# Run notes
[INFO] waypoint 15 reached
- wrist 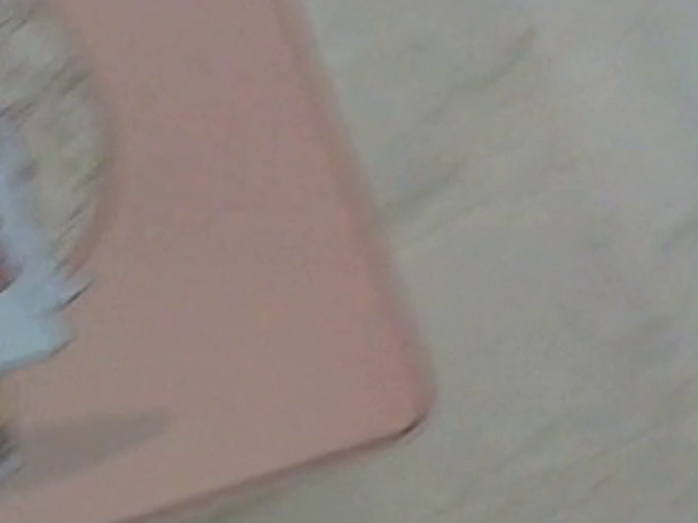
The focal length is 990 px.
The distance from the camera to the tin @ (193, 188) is 10.0 inches.
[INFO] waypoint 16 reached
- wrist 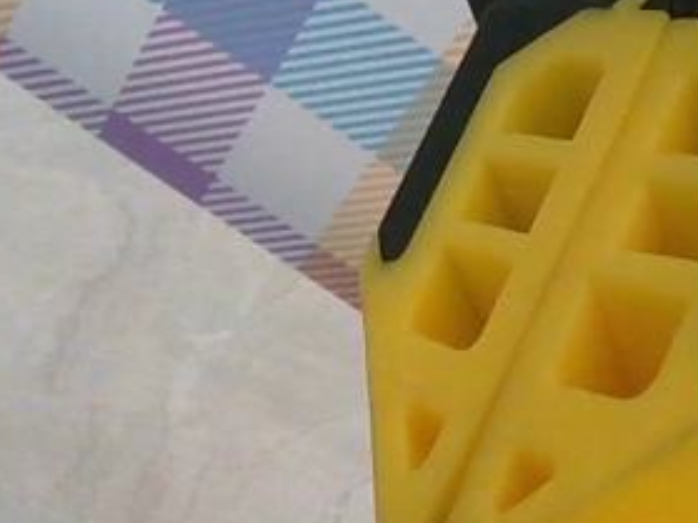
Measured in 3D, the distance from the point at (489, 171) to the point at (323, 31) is 23.3 inches.
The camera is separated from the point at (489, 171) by 4.1 inches.
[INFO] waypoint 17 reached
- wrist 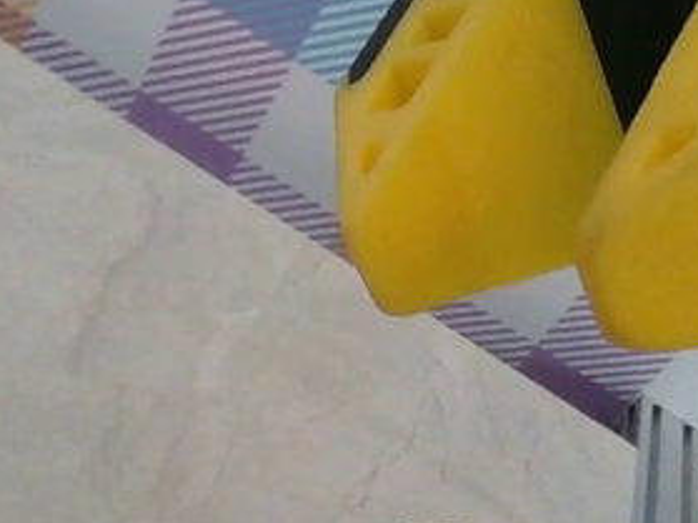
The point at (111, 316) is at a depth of 21.7 inches.
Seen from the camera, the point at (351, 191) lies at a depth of 5.1 inches.
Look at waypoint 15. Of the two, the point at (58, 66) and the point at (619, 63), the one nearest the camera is the point at (58, 66).
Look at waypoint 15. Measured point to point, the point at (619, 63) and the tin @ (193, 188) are 12.7 inches apart.
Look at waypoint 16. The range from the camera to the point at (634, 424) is 3.1 inches.
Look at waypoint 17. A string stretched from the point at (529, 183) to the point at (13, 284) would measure 17.4 inches.
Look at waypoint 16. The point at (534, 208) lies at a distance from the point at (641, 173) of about 0.6 inches.
